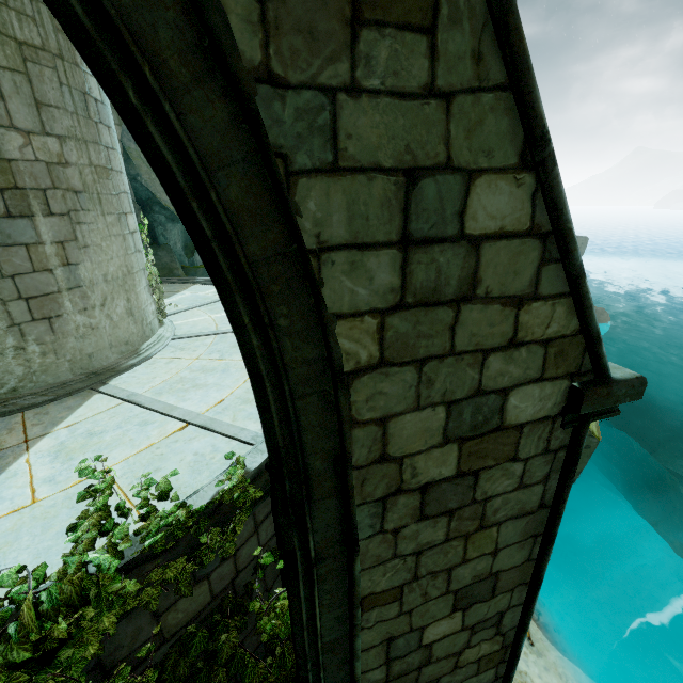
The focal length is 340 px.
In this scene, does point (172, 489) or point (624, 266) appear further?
point (624, 266)

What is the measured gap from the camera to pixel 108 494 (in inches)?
130

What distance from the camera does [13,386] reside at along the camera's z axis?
5430mm

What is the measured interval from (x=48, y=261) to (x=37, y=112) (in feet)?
7.15

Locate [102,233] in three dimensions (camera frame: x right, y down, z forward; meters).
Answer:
(-4.35, -1.98, 6.23)

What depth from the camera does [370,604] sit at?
2.44 meters

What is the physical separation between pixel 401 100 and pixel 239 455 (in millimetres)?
3743

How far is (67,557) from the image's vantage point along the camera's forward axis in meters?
2.68

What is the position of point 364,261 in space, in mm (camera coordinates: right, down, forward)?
(101, -351, 1510)

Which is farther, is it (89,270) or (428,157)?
(89,270)

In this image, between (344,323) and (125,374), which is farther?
(125,374)

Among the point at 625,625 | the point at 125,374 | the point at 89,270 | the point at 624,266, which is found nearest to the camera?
the point at 89,270

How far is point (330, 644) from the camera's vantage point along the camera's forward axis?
2551 millimetres

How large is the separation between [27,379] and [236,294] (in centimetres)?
618

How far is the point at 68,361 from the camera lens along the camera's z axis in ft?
19.4

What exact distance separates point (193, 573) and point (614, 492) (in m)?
13.9

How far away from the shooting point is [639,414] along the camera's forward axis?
81.0ft

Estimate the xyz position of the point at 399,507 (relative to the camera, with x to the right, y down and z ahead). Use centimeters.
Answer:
(37, 104, 215)

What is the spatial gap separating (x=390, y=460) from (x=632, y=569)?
11.5 metres

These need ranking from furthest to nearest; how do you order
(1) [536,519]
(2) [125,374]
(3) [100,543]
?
(2) [125,374] > (3) [100,543] > (1) [536,519]

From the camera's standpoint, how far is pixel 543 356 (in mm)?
2070

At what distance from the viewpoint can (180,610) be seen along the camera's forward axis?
3449mm

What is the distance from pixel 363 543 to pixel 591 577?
10102 millimetres
